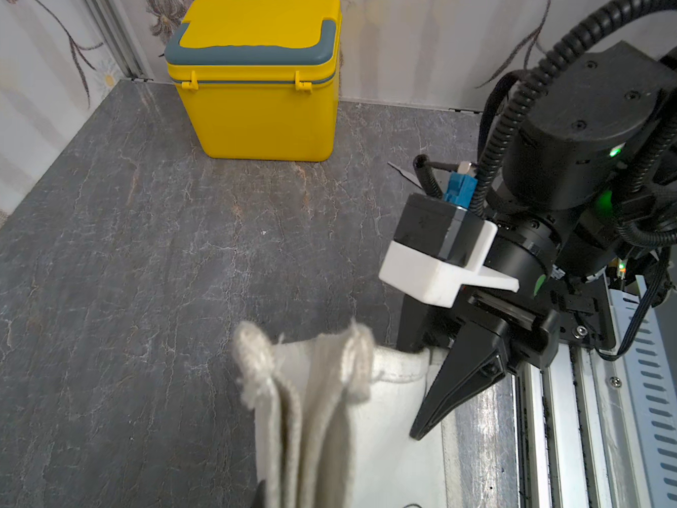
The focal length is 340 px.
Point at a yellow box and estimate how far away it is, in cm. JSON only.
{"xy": [253, 49], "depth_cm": 37.4}
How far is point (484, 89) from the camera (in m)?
0.52
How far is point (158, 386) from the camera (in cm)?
36.3
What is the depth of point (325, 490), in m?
0.07
